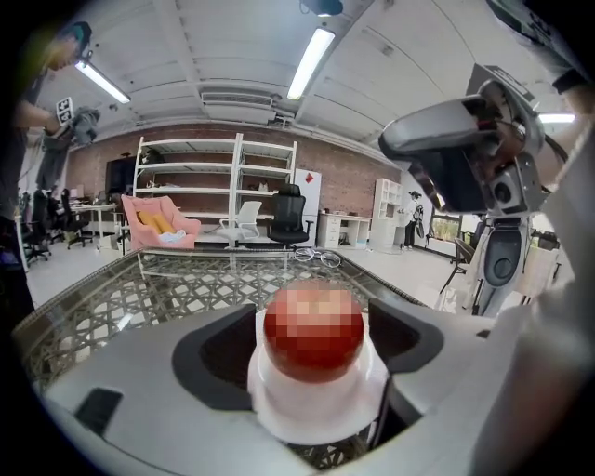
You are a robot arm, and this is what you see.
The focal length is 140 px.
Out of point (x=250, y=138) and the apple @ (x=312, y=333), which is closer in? The apple @ (x=312, y=333)
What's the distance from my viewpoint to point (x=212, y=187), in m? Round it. 2.06 metres
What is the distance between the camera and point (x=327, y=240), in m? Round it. 2.43 metres
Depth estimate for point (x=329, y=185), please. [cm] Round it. 276 centimetres
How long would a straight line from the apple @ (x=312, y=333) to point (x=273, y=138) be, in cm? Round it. 295 centimetres
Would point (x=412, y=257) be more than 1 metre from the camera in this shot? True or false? True
